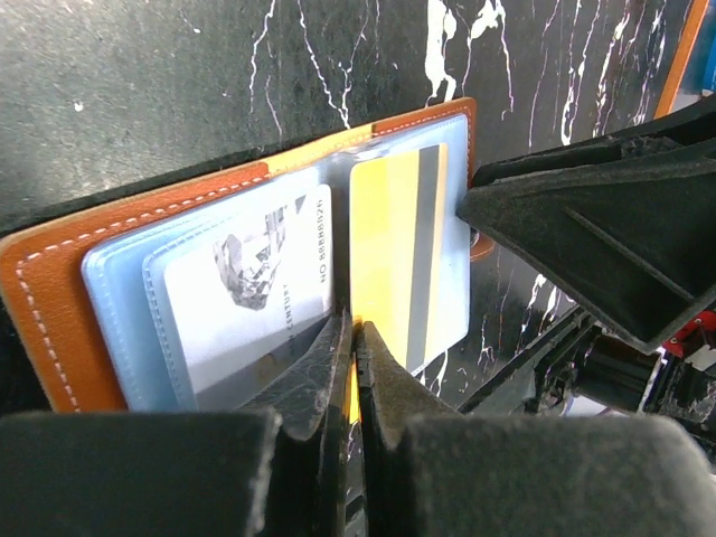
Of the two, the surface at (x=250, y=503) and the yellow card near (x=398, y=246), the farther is the yellow card near (x=398, y=246).
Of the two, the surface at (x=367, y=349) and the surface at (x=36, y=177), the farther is the surface at (x=367, y=349).
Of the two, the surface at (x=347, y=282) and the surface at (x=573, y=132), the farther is the surface at (x=573, y=132).
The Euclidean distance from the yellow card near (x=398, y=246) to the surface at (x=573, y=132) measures 7.1 in.
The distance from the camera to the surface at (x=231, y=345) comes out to 4.4 in.
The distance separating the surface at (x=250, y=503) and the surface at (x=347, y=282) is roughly 4.3 in.
